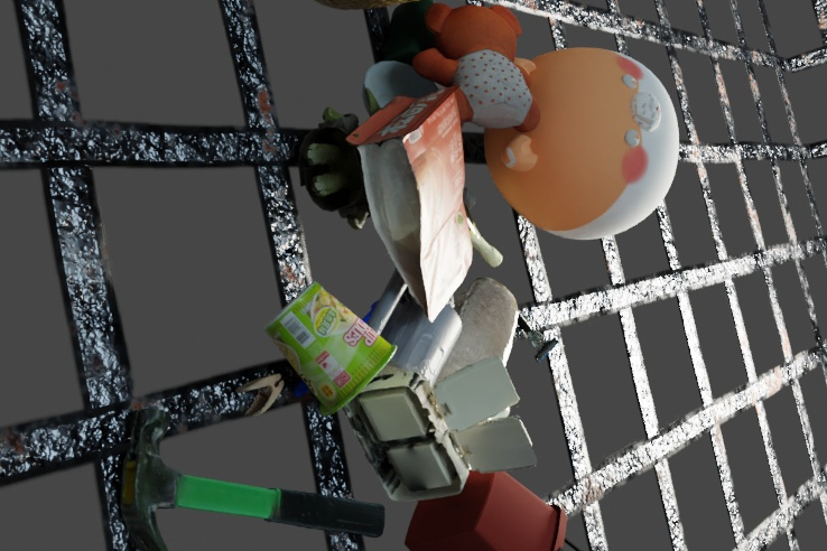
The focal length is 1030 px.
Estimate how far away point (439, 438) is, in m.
1.054
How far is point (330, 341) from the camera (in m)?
0.977
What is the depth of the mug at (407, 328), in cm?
113.8
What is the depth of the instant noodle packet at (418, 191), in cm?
113.5
